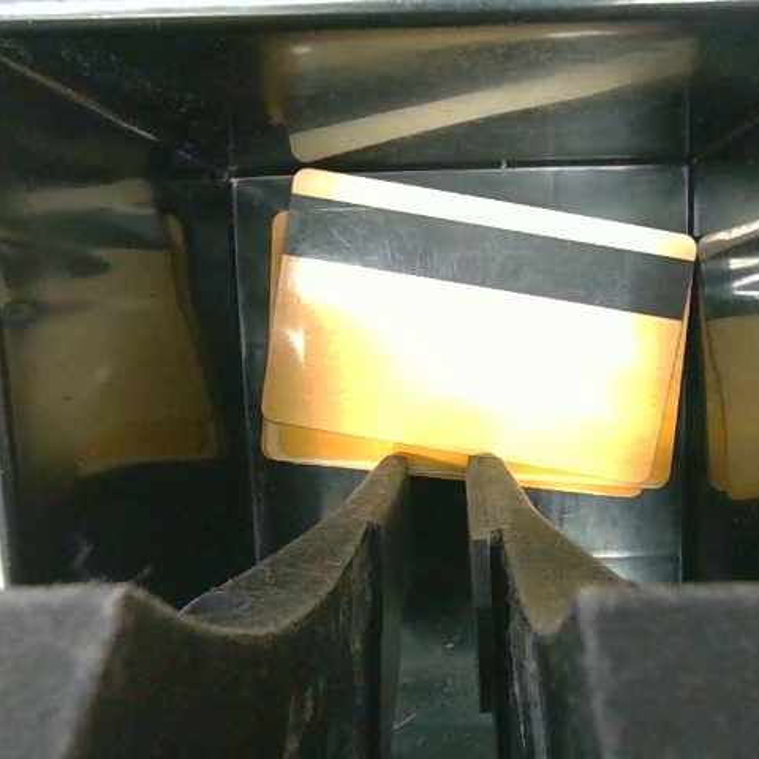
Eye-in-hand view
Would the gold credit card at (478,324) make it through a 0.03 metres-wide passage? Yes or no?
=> No.
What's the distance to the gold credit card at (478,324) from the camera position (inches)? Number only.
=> 5.6
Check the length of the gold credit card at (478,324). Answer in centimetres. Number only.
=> 8.4
